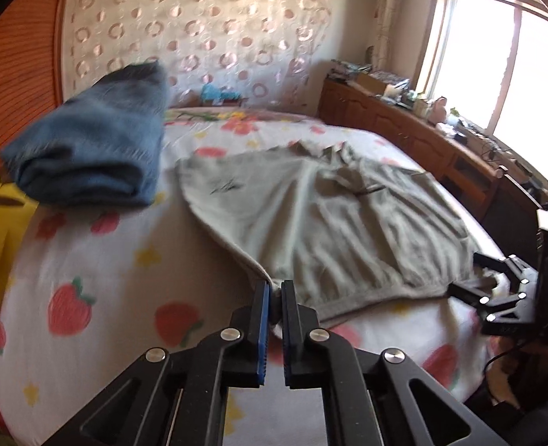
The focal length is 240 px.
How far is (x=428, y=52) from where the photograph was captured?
1207mm

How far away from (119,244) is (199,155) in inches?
6.84

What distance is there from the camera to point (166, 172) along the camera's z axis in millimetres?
270

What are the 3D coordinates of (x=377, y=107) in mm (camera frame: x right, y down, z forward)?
(710, -800, 1434)

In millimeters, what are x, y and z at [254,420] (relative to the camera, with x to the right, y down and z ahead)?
(-11, 113, 105)

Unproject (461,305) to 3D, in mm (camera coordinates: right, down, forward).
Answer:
(194, 84, 184)

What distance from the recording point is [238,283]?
175 mm

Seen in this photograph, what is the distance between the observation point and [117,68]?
4.074ft

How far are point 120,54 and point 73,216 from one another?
6.021 ft

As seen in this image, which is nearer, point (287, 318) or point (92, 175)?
point (287, 318)

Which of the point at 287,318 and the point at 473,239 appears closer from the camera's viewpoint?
the point at 287,318

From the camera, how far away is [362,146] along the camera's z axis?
44.7 cm

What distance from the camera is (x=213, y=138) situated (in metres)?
0.36

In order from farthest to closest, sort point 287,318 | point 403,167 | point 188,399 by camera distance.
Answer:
point 403,167 → point 287,318 → point 188,399

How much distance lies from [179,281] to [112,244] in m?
0.08

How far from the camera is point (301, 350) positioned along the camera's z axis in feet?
0.23

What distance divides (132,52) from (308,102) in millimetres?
1546

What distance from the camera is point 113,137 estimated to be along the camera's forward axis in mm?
172

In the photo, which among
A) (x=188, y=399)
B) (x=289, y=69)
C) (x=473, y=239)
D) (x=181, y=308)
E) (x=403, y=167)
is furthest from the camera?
(x=289, y=69)

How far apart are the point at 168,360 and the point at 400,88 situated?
198.3 cm

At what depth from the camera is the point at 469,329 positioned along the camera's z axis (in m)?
0.16

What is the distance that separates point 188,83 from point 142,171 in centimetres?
180.7
